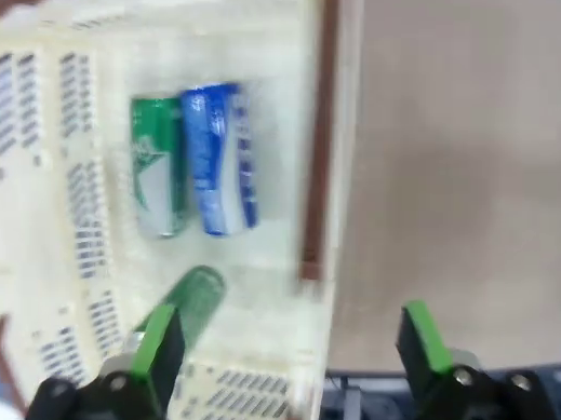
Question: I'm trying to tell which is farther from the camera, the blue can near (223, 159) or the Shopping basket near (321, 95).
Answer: The blue can sits farther back.

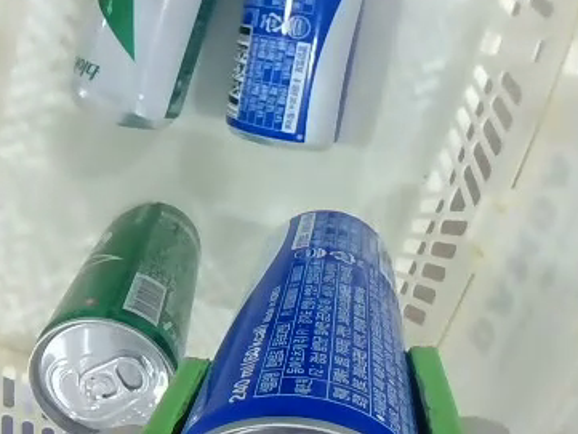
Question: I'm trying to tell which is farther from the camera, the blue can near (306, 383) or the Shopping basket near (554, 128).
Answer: The Shopping basket sits farther back.

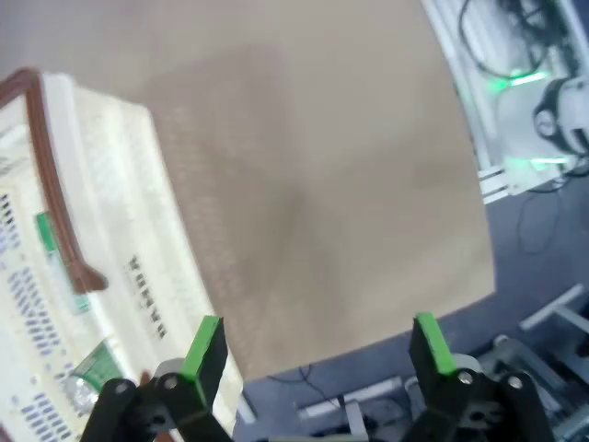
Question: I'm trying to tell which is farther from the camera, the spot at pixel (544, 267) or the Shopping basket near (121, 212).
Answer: The spot at pixel (544, 267) sits farther back.

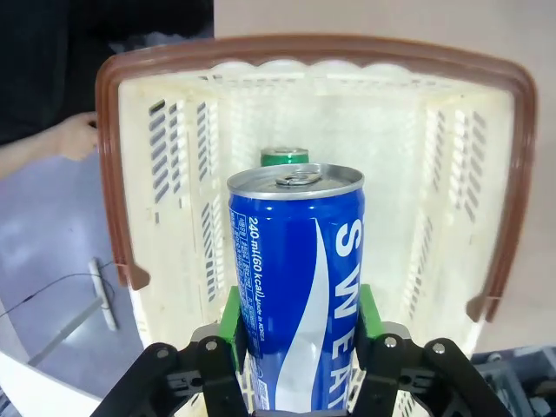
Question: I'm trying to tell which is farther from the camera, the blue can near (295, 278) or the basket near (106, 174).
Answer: The basket sits farther back.

